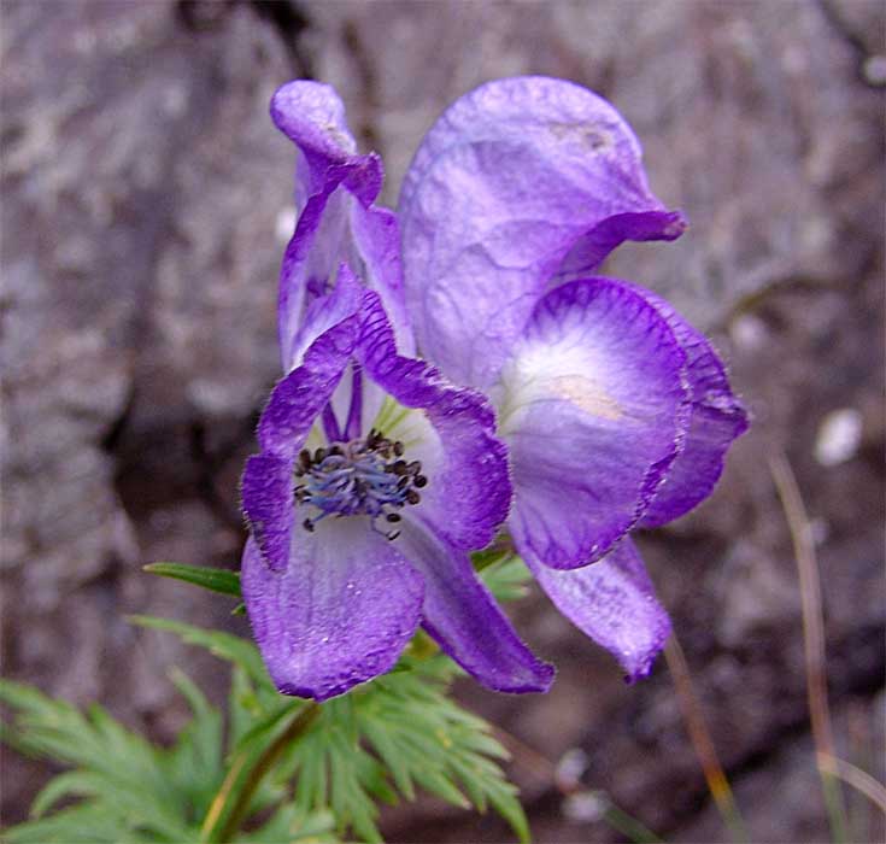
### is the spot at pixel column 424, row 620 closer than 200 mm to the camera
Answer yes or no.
yes

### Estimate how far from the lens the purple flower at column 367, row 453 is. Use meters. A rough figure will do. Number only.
0.12

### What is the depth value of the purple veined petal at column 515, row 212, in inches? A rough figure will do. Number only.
5

